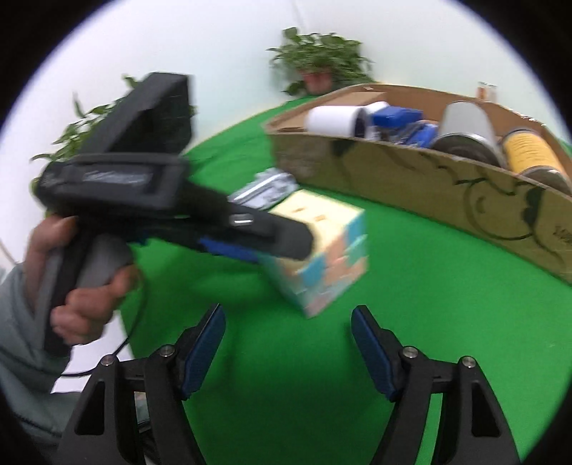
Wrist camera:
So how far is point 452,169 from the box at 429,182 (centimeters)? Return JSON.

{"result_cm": 2.7}

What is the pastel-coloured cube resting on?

The green surface.

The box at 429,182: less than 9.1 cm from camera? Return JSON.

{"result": false}

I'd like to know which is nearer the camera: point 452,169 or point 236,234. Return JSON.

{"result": "point 236,234"}

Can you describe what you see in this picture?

A hand holds a black gripper-like device by a pastel-coloured cube on a green surface, with an open box of assorted items and some leafy plants behind it.

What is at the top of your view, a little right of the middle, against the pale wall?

It is a leafy green plant in a reddish-brown pot.

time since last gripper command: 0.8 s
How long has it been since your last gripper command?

It has been 0.8 s since my last gripper command.

